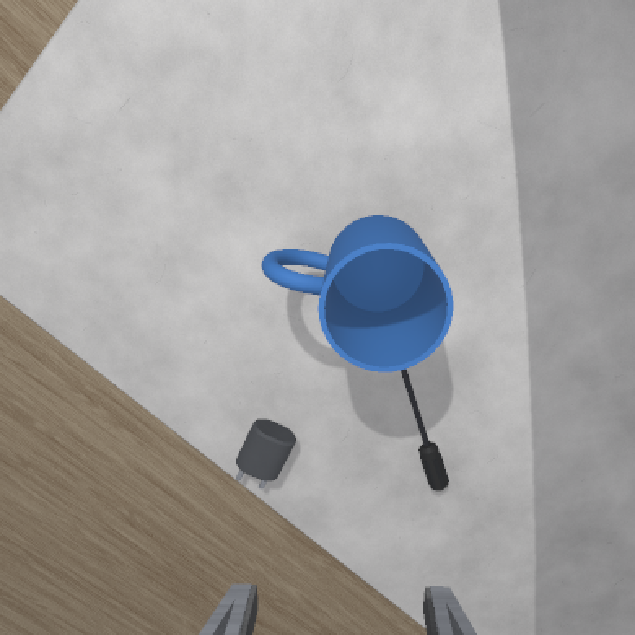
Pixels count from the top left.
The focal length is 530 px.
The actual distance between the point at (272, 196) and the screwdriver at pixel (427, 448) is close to 0.215 m.
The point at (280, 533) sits 1.329 m from the camera.
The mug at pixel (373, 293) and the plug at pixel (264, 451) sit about 0.141 m from each other.
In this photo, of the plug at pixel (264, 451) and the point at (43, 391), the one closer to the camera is the plug at pixel (264, 451).
